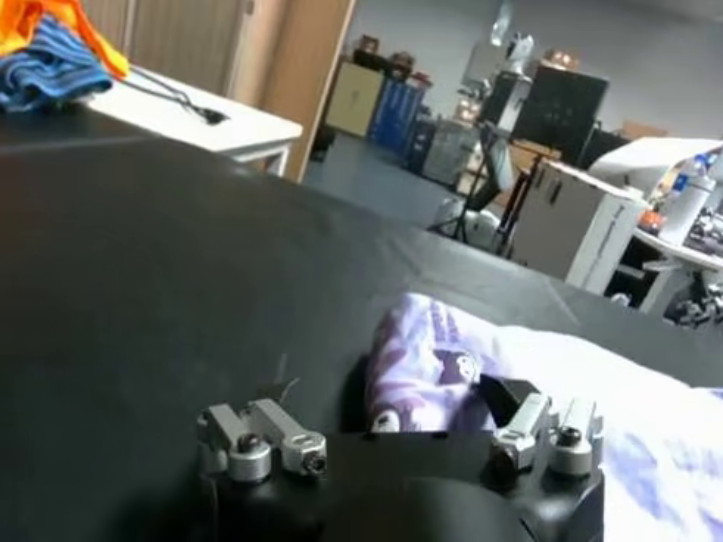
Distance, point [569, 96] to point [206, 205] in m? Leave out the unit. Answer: 2.03
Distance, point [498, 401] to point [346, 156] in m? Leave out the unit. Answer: 5.80
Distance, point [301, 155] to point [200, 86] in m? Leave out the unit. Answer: 0.46
